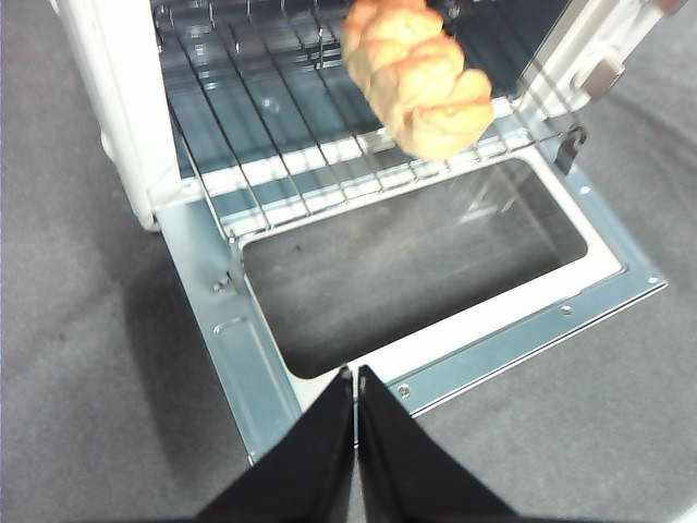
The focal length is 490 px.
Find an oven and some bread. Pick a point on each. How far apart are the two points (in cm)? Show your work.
Oven: pixel (328, 250), depth ≈ 34.1 cm
Bread: pixel (431, 104), depth ≈ 26.5 cm
Difference across the image ≈ 9.7 cm
Depth difference = 34.1 - 26.5 = 7.6 cm
Straight-line distance = sqrt(difference across the image^2 + depth difference^2) = sqrt(9.7^2 + 7.6^2) = 12.3 cm
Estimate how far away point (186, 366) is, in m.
0.286
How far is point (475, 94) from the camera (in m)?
0.269
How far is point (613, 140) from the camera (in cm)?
45.5
